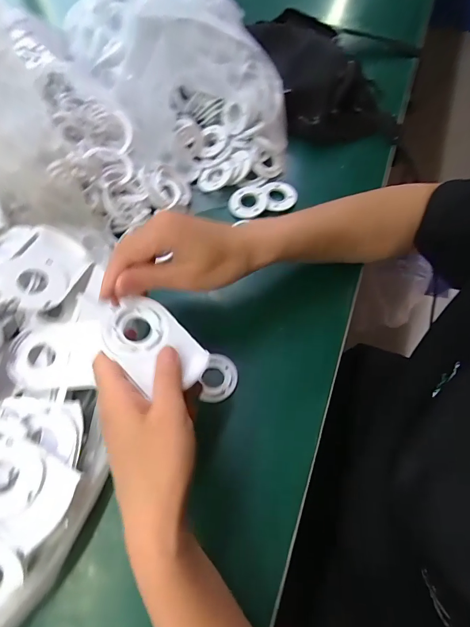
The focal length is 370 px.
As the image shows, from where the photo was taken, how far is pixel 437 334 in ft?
1.077

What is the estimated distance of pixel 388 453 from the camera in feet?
1.069

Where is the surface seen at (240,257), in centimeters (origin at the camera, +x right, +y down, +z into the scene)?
(0.4, -4.4, 29.5)

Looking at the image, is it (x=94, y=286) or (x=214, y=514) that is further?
(x=94, y=286)

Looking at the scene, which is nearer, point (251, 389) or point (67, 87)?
point (251, 389)

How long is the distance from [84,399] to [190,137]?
0.339 m

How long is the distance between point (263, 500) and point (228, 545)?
1.71 inches

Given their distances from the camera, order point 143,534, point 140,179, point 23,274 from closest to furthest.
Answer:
point 143,534, point 23,274, point 140,179

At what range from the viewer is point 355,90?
53.2 cm

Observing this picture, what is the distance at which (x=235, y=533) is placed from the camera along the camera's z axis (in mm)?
286

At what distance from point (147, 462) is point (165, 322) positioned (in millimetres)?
107

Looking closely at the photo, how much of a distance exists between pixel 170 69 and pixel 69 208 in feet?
0.769

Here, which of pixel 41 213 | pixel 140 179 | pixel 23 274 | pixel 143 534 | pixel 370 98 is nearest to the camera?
pixel 143 534

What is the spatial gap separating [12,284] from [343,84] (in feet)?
1.562

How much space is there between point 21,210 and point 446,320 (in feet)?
1.332

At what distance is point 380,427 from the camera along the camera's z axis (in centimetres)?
33.9

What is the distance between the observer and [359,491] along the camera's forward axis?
31.7 cm

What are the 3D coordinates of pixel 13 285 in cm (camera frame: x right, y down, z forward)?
(-19.3, -2.4, 32.2)

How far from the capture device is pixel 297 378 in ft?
1.153

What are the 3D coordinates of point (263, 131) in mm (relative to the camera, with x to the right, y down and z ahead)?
(34, -221, 456)

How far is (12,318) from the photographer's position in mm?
330

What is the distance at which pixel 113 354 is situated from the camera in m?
0.266

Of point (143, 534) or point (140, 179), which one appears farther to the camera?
point (140, 179)
